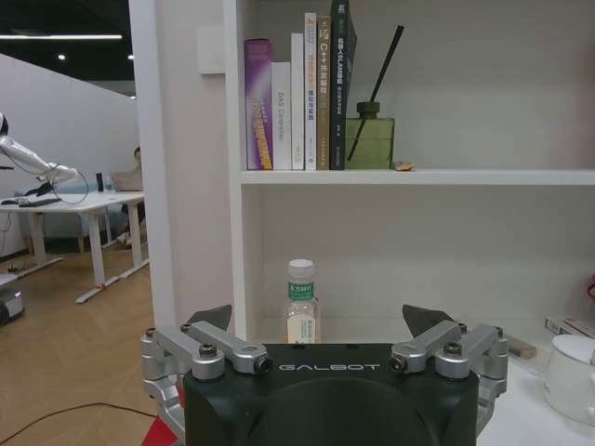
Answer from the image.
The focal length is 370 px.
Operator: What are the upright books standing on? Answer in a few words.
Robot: A white shelf.
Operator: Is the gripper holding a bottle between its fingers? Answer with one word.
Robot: No
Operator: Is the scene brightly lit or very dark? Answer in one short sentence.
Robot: The scene is fairly well lit, with soft, even light.
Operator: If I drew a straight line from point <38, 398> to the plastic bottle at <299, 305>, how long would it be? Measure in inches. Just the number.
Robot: 70.9
